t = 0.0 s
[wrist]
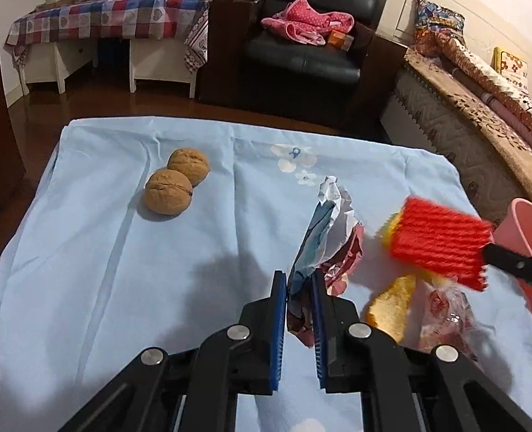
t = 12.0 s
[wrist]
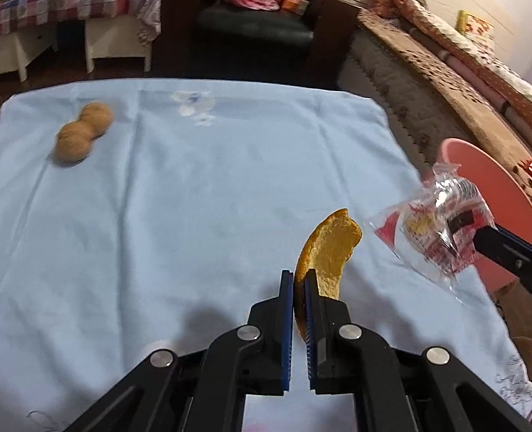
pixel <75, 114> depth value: 23.4 cm.
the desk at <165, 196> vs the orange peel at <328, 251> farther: The desk.
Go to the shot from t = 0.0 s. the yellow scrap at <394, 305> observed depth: 18.5 cm.
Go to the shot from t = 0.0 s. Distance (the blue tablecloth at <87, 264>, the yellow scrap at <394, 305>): 22.5 cm.
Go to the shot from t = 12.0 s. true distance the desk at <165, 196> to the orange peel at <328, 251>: 14.1 cm.
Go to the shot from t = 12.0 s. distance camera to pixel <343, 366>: 6.8 cm.
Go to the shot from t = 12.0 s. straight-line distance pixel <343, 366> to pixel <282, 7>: 159.3 cm.
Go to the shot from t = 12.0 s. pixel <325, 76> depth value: 123.8 cm.
